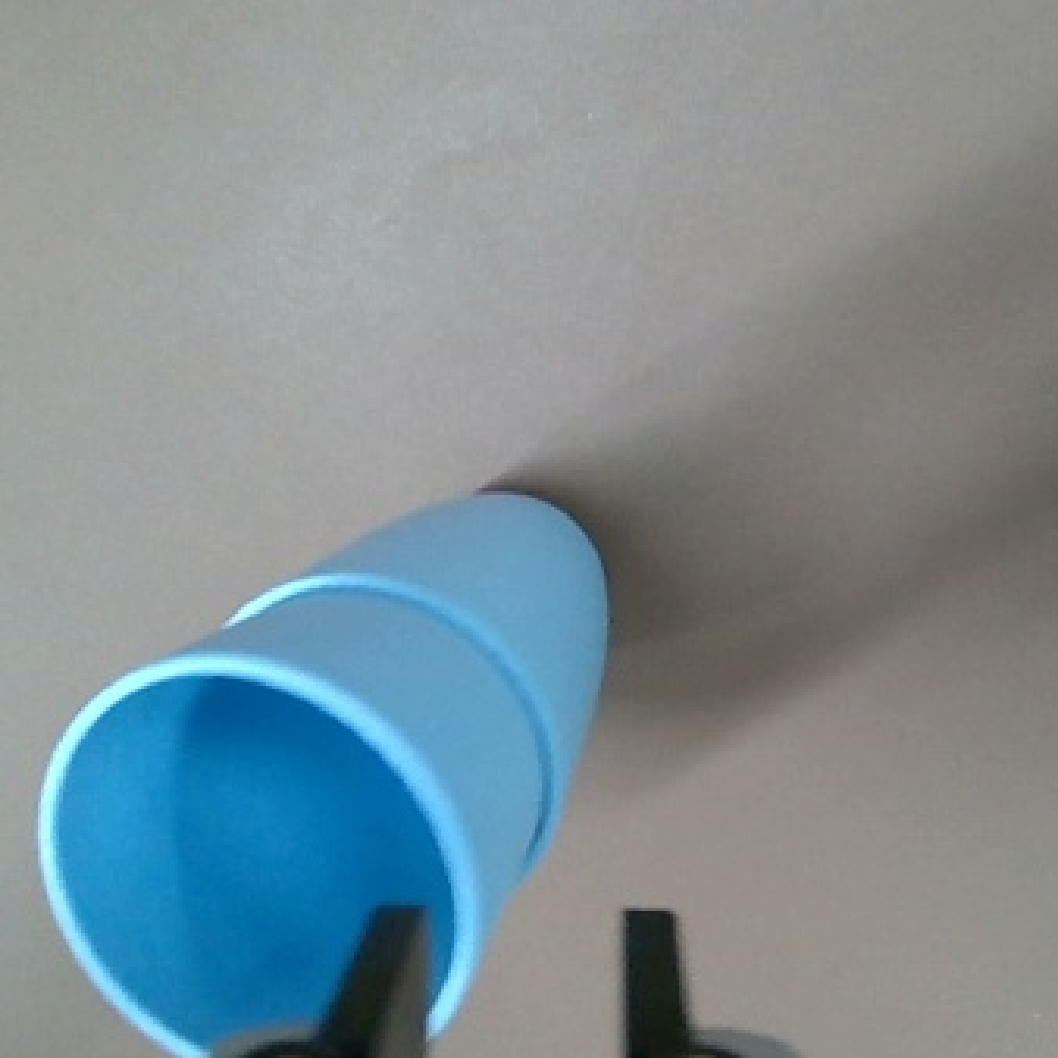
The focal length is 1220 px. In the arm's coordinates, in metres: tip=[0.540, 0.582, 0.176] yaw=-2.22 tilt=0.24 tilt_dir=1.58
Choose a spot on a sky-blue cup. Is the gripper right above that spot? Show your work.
Sky-blue cup: at (430, 749)
Where the gripper would land: (683, 592)
Error right in the picture ~ -0.021 m
Error up in the picture ~ 0.022 m (as if seen from straight overhead; perspective puts the point's pixel below the landing spot)
Picture right, in the arm's axes = (cos(yaw), sin(yaw)) = (cos(-2.22), sin(-2.22)) = (-0.605, -0.797)
Picture up, in the arm's axes = (-sin(yaw), cos(yaw)) = (0.797, -0.605)
Move = error right * picture right + error up * picture up = -0.021 * (-0.605, -0.797) + 0.022 * (0.797, -0.605) = (0.030, 0.003) m
New position = tip + move = (0.540, 0.582) + (0.030, 0.003) = (0.570, 0.585) m
Distance to move = sqrt(0.030**2 + 0.003**2) = 0.030 m
Lined up (within 0.02 m)? 0.030 >= 0.02, so no
